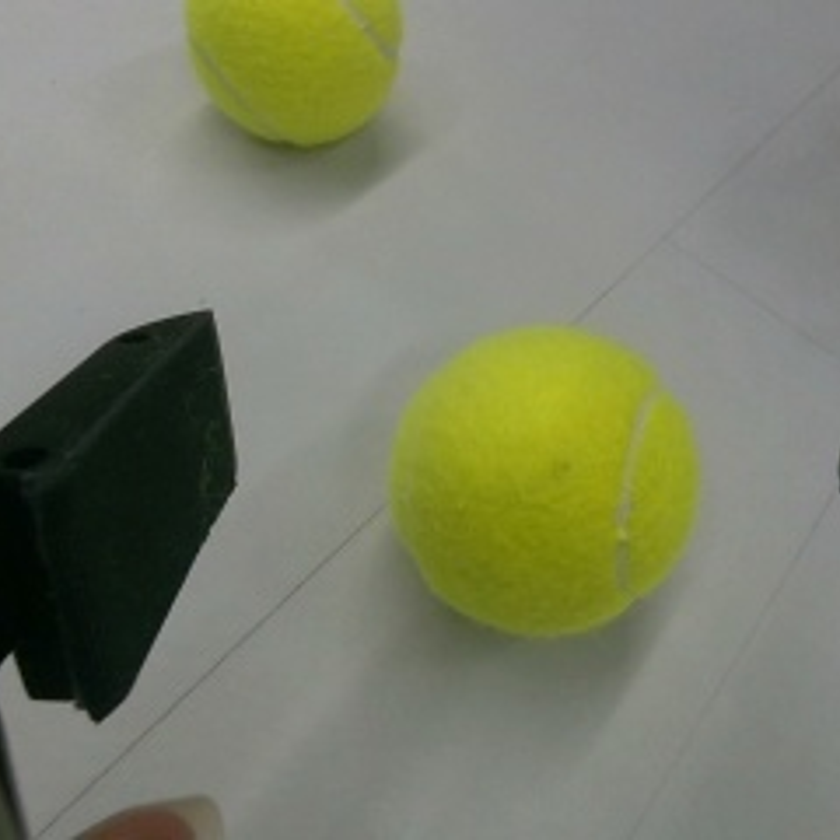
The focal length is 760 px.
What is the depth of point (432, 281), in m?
0.24
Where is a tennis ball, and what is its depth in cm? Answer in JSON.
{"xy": [544, 449], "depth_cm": 13.9}
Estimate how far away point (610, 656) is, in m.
0.18
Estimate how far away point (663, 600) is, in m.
0.20
